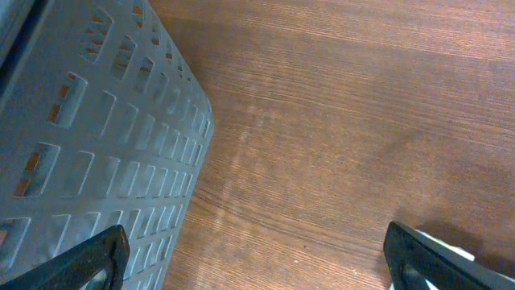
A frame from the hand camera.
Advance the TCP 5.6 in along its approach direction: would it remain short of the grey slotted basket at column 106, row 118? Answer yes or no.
no
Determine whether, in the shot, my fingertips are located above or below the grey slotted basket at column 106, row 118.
below
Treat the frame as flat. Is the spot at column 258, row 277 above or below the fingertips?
below
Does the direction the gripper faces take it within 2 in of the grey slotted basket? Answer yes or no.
no
